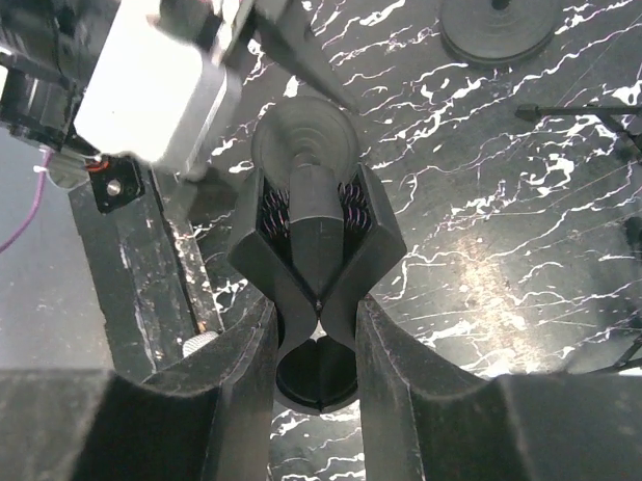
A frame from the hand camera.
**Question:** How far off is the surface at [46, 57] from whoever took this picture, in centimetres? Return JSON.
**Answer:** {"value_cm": 20.3}

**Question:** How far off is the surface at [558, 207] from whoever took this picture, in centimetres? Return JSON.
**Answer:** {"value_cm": 37.7}

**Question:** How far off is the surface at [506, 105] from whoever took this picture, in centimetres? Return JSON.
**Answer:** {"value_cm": 40.2}

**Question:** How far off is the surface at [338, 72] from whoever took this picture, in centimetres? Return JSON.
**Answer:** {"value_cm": 45.9}

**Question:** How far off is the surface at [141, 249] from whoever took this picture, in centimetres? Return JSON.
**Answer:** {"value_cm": 50.6}

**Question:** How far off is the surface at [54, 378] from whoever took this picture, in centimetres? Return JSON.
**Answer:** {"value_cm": 3.4}

